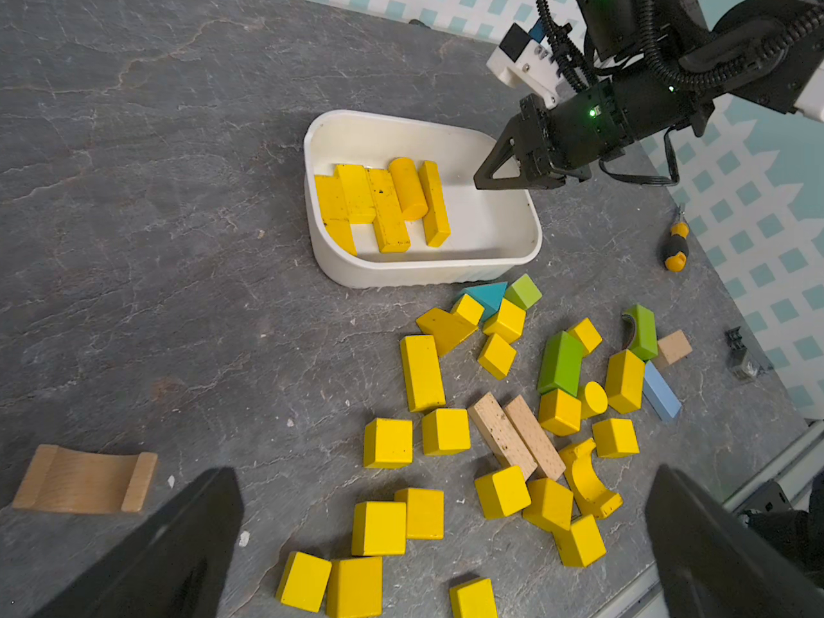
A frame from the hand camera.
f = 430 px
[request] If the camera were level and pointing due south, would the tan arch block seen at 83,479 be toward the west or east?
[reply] East.
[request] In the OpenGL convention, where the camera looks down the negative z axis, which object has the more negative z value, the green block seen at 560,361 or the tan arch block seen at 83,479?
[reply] The green block.
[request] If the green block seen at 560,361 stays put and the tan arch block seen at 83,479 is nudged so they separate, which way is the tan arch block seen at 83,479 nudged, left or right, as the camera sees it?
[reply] Left.
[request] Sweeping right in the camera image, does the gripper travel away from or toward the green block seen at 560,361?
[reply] Toward.
